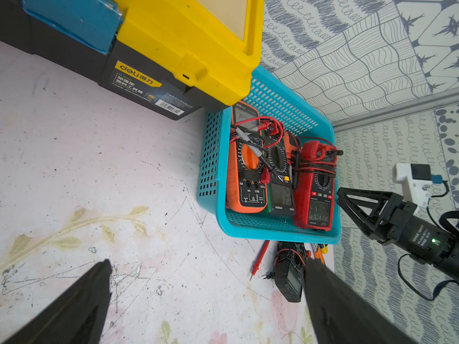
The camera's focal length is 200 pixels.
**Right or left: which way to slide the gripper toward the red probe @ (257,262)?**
right

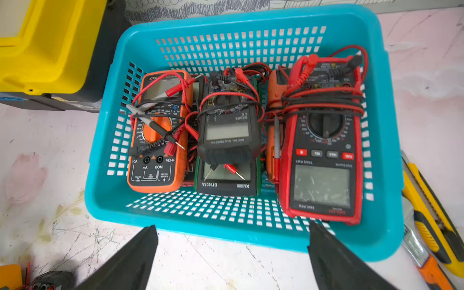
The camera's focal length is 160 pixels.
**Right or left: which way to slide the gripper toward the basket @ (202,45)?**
left

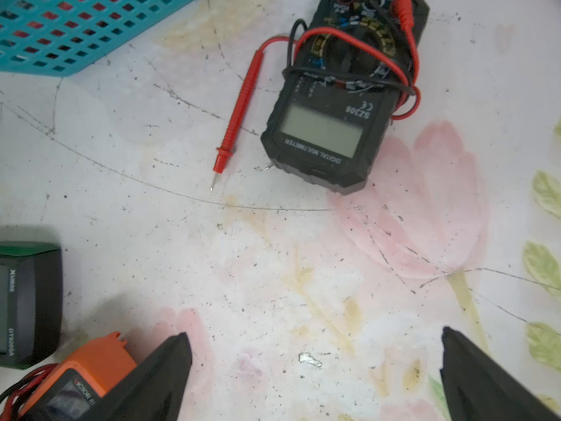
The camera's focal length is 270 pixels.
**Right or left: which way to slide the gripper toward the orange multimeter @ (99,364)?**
left

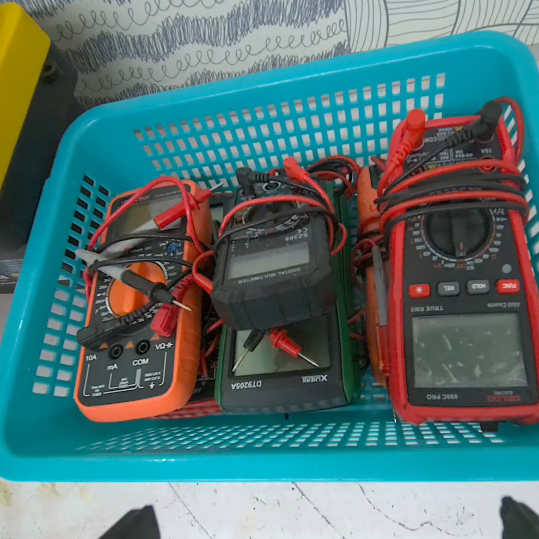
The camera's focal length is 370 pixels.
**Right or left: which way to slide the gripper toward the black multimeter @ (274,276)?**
left

